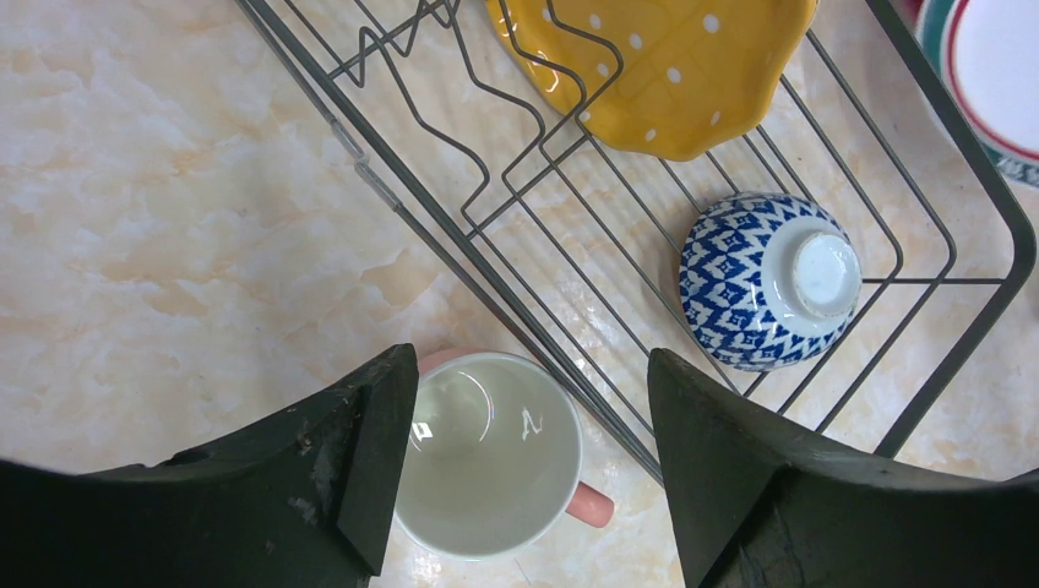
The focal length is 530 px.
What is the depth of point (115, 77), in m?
0.264
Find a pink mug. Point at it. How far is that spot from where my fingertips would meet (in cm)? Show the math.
Where the fingertips would meet: at (528, 363), depth ~ 14.9 cm
Pink mug: at (490, 453), depth ~ 28.2 cm
Forward = object depth - fingertip depth = 28.2 - 14.9 = 13.3 cm
Right of the fingertips ~ -2.0 cm
Down from the fingertips ~ 6.6 cm
Straight-line distance = sqrt(forward**2 + right**2 + down**2) = sqrt(13.3**2 + (-2.0)**2 + 6.6**2) = 15.0 cm
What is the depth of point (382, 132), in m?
0.301
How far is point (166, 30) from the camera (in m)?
0.271
